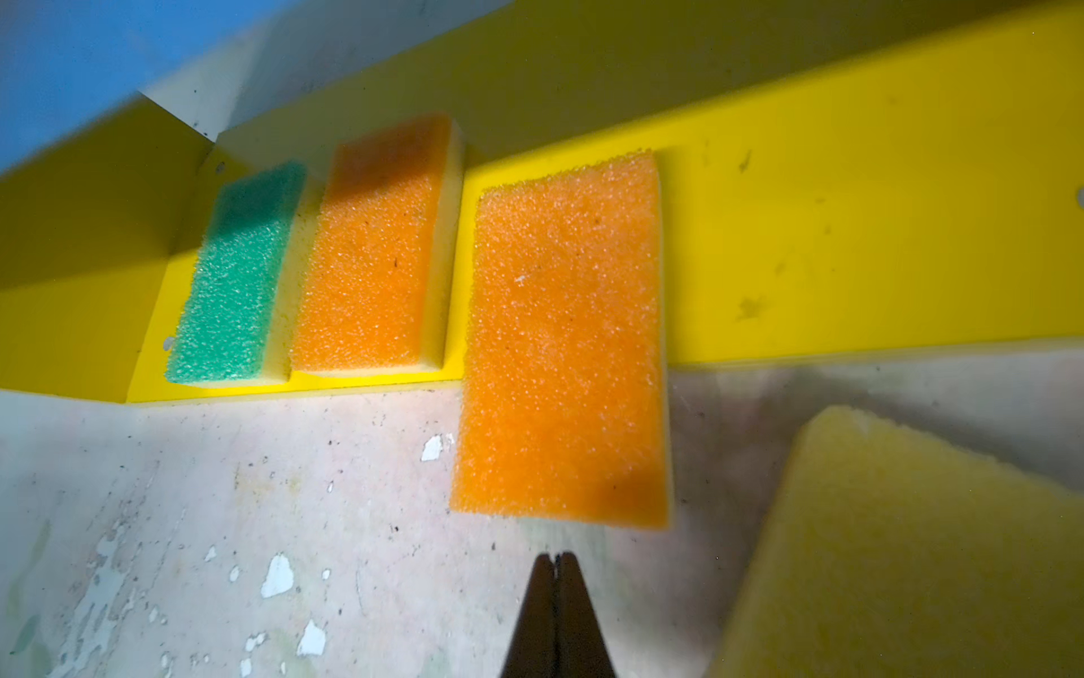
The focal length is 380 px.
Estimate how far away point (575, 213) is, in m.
0.14
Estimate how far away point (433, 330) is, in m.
0.16
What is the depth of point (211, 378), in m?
0.19
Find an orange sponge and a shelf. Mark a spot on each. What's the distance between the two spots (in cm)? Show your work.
Orange sponge: pixel (563, 340), depth: about 12.4 cm
Shelf: pixel (850, 246), depth: about 12.2 cm
Difference in the image plane: about 9.6 cm
Depth difference = 12.4 - 12.2 = 0.2 cm
Total distance = sqrt(difference in the image plane^2 + depth difference^2) = sqrt(9.6^2 + 0.2^2) = 9.6 cm
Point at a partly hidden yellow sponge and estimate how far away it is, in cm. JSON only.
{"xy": [909, 558], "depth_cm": 8.8}
